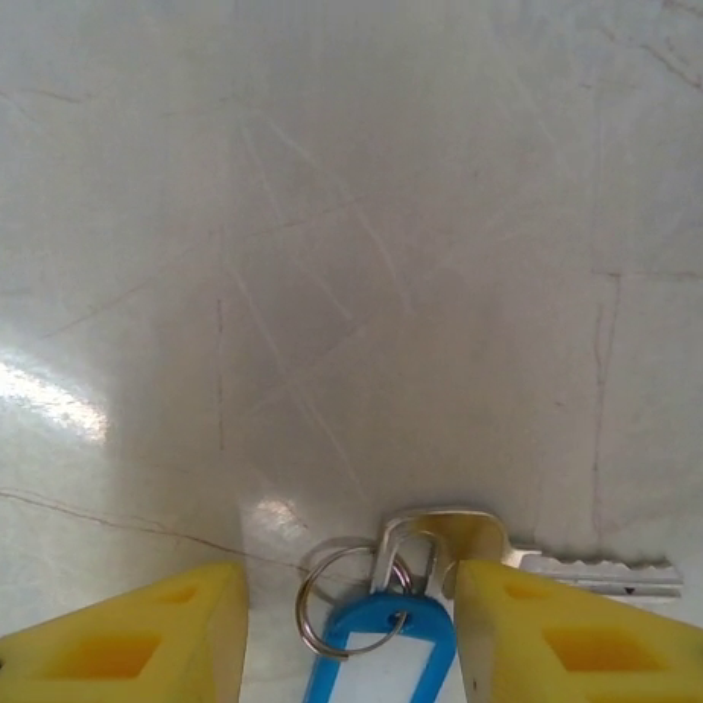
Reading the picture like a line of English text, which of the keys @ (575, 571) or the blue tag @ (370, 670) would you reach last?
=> the keys
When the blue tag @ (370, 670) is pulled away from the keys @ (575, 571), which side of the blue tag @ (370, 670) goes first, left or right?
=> left
